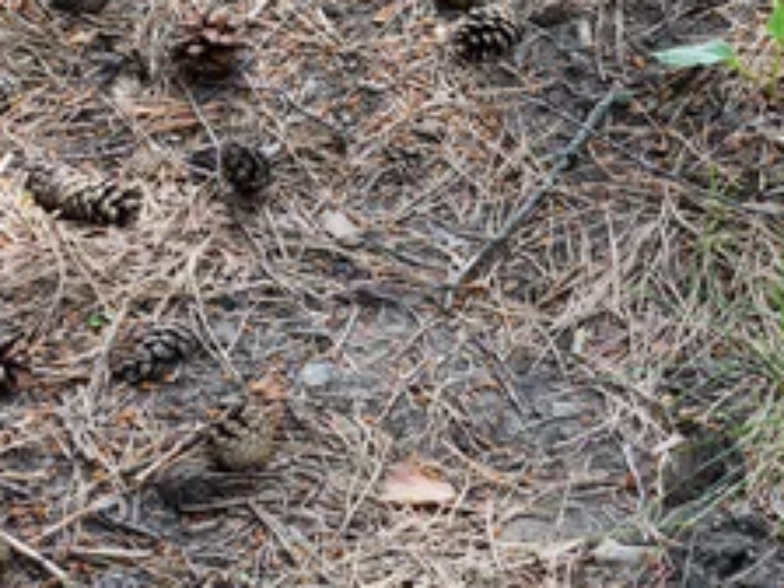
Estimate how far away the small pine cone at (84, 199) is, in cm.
270.3
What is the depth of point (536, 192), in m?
2.763
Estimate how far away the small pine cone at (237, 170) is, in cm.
273.2
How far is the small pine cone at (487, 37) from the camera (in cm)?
292.3
